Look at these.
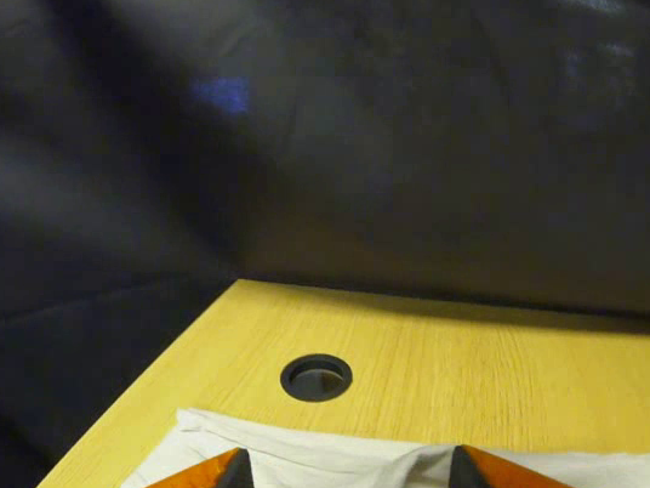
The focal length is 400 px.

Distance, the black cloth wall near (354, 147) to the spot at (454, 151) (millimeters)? Roughly 74 mm
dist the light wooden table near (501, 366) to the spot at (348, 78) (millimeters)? Roughly 269 mm
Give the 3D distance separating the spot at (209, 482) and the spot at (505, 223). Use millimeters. Roughly 280 mm
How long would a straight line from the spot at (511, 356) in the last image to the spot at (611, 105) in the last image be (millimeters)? Roughly 237 mm
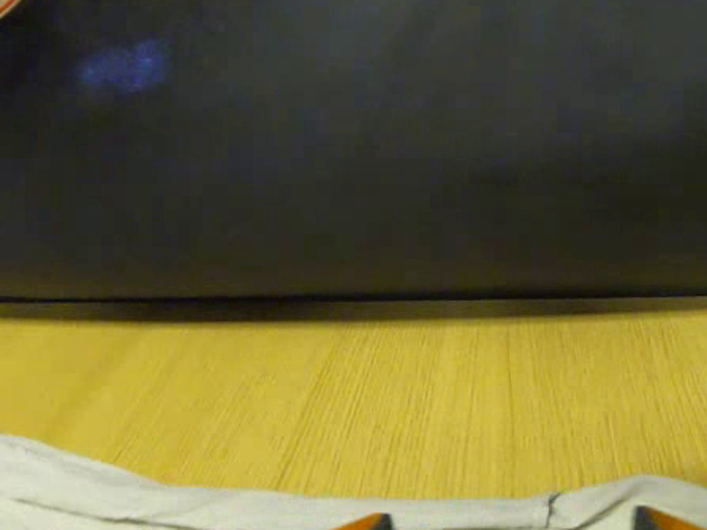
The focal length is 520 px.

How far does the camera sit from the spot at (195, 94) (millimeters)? Roughly 291 mm
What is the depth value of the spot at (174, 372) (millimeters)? Roughly 374 mm
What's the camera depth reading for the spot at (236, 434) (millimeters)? Roughly 304 mm
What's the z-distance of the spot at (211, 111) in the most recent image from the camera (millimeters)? Roughly 298 mm
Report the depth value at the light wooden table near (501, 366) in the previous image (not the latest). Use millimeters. Roughly 261 mm
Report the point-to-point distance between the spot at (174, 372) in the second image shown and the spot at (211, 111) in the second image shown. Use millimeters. Roughly 216 mm
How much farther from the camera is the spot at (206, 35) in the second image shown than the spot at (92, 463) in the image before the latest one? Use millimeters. 79 mm
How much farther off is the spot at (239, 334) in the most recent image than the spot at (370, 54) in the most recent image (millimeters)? Roughly 153 mm
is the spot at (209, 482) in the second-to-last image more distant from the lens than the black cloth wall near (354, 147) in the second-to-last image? No
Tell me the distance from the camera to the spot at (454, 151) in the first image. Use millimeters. Roughly 267 mm
